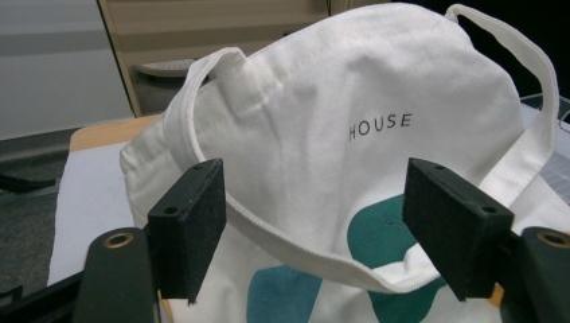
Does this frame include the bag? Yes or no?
Yes.
